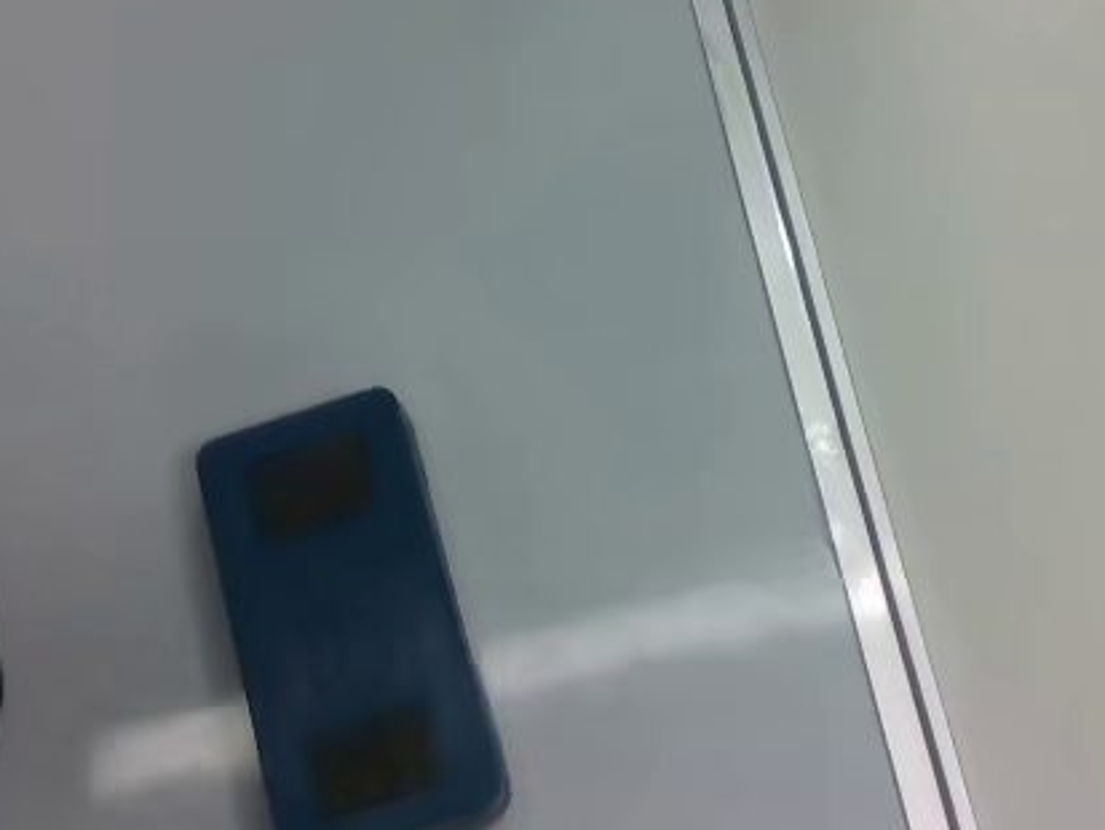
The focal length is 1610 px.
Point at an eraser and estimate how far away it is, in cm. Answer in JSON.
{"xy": [346, 606], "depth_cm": 40.7}
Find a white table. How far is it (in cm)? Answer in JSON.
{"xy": [975, 33], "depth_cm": 50.2}
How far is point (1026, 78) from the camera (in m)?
0.49
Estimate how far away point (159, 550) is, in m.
0.44
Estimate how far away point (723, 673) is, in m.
0.42
